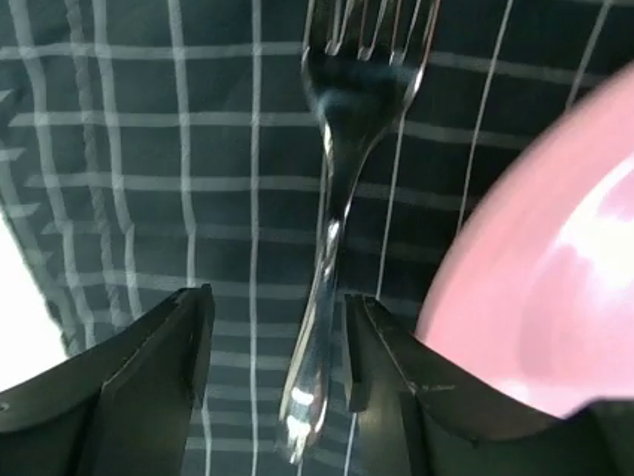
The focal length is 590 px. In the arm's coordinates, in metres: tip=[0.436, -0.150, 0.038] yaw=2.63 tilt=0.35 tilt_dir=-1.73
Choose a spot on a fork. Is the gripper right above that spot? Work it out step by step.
Fork: pixel (361, 81)
Going straight down, the gripper lands at: (281, 275)
Gap right in the image ≈ 0.019 m
Gap up in the image ≈ 0.056 m
Image right, in the arm's axes = (cos(yaw), sin(yaw)) = (cos(2.63), sin(2.63)) = (-0.872, 0.490)
Image up, in the arm's axes = (-sin(yaw), cos(yaw)) = (-0.490, -0.872)
Move = gap right × image right + gap up × image up = 0.019 × (-0.872, 0.490) + 0.056 × (-0.490, -0.872) = (-0.044, -0.040) m
New position = tip + move = (0.436, -0.150) + (-0.044, -0.040) = (0.392, -0.190) m
Length of the move = √((-0.044)² + (-0.040)²) = 0.059 m
Lined up (within 0.02 m)? 0.059 ≥ 0.02, so no
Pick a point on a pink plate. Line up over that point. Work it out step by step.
Pink plate: pixel (610, 272)
Going straight down, the gripper lands at: (281, 275)
Gap right in the image ≈ 0.082 m
Gap up in the image ≈ 0.011 m
Image right, in the arm's axes = (cos(yaw), sin(yaw)) = (cos(2.63), sin(2.63)) = (-0.872, 0.490)
Image up, in the arm's axes = (-sin(yaw), cos(yaw)) = (-0.490, -0.872)
Move = gap right × image right + gap up × image up = 0.082 × (-0.872, 0.490) + 0.011 × (-0.490, -0.872) = (-0.077, 0.031) m
New position = tip + move = (0.436, -0.150) + (-0.077, 0.031) = (0.359, -0.119) m
Length of the move = √((-0.077)² + 0.031²) = 0.083 m
Lined up before the move (within 0.02 m)? 0.083 ≥ 0.02, so no
